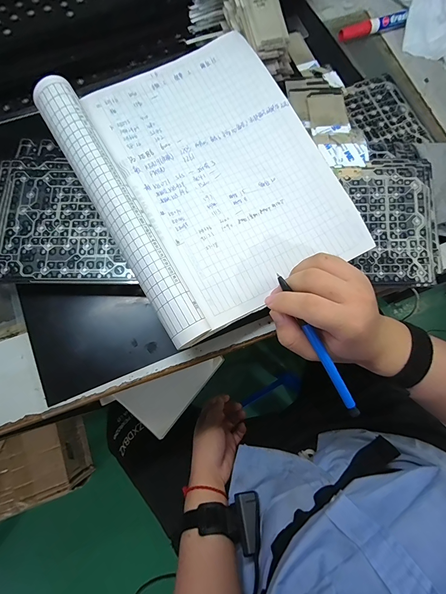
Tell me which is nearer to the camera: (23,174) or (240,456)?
(23,174)

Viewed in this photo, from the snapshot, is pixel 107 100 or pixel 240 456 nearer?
pixel 107 100

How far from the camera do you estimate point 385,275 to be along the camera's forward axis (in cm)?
30.7

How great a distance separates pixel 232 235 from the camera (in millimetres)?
297

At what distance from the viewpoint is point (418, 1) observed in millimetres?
414

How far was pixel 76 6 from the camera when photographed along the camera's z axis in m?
0.352

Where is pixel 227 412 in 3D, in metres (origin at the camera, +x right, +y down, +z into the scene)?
(0.009, 0.209, 0.551)

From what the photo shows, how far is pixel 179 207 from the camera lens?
0.301 m

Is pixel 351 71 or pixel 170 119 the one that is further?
pixel 351 71

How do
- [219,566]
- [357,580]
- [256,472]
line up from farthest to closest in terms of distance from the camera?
[256,472] → [219,566] → [357,580]

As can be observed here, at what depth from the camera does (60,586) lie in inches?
46.16

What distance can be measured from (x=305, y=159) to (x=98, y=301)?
26.2cm

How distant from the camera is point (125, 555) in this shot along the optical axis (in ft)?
4.285

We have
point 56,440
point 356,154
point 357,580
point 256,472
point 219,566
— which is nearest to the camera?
point 357,580

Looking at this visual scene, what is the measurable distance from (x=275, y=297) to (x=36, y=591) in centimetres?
156.3

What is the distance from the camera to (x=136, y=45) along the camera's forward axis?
0.387 meters

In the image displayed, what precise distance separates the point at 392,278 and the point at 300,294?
0.129 m

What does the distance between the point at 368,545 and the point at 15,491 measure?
97.0 cm

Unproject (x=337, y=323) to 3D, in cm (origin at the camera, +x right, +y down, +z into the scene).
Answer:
(8.7, 2.0, 23.2)

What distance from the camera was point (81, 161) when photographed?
11.07 inches

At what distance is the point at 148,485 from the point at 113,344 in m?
0.413

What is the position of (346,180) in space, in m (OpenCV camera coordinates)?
(0.129, -0.121, 0.318)

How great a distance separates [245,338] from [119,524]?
1.481 m
